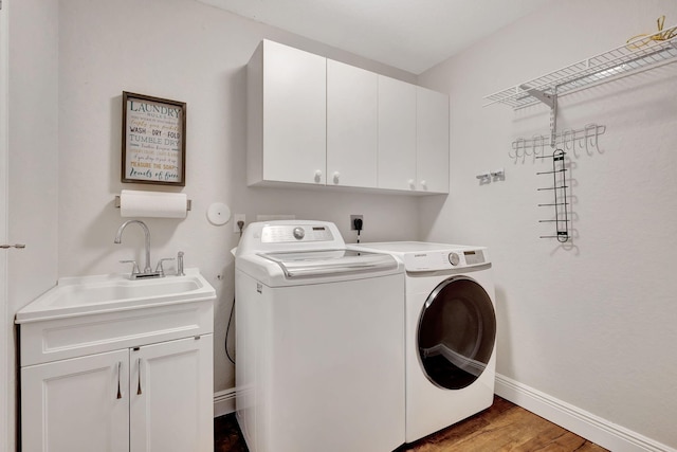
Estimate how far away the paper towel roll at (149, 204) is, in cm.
159.1
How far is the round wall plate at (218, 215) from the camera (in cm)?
185.5
